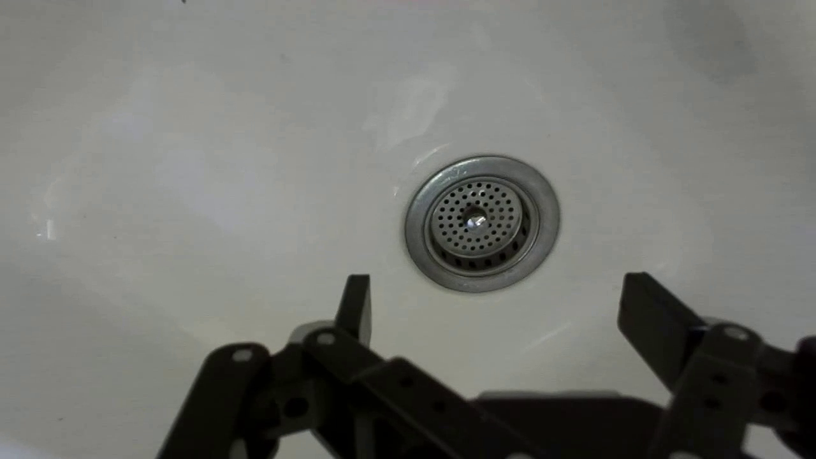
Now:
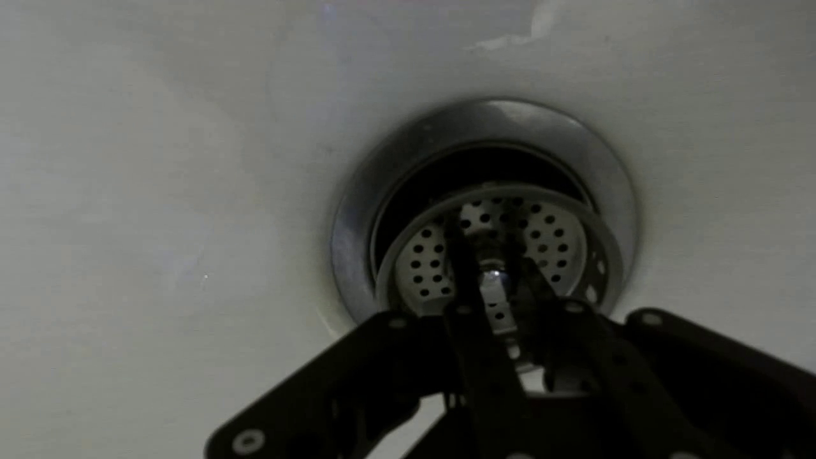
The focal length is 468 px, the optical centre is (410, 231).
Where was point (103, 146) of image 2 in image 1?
[309, 164]
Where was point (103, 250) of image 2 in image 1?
[295, 212]
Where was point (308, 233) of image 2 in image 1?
[397, 211]
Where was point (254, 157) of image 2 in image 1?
[378, 174]
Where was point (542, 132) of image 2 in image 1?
[516, 173]
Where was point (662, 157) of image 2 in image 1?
[571, 189]
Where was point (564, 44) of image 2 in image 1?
[529, 136]
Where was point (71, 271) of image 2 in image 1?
[277, 221]
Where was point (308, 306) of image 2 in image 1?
[390, 248]
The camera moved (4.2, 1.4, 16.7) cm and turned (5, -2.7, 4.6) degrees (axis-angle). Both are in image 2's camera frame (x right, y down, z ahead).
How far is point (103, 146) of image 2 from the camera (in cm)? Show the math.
Match in image 1: (309, 164)
Lens distortion: small
With the camera's turn undone = (309, 164) rotated by (-5, 2.7, -4.6) degrees = (329, 213)
Shift in x = 329 - 103 = 226 px
Pixels from centre = 329 - 410 = -81 px
Depth = (focal length × move right - pixels from centre × move ahead) / shift = (468 × 4.2 - (-81) × 16.7) / 226 = (1965.6 - (-1352.7)) / 226 = 3318.3 / 226 = 14.7 cm
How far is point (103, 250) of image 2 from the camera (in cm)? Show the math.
Match in image 1: (295, 212)
Lens distortion: small
With the camera's turn undone = (295, 212) rotated by (-5, 2.7, -4.6) degrees = (319, 261)
Shift in x = 319 - 103 = 216 px
Pixels from centre = 319 - 410 = -91 px
Depth = (focal length × move right - pixels from centre × move ahead) / shift = (468 × 4.2 - (-91) × 16.7) / 216 = (1965.6 - (-1519.7)) / 216 = 3485.3 / 216 = 16.1 cm
